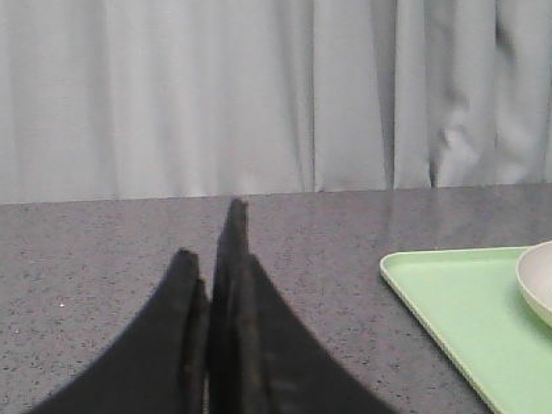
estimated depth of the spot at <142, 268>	0.642 metres
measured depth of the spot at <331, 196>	0.875 metres
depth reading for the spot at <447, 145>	0.907 metres
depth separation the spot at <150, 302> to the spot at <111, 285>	0.505 metres
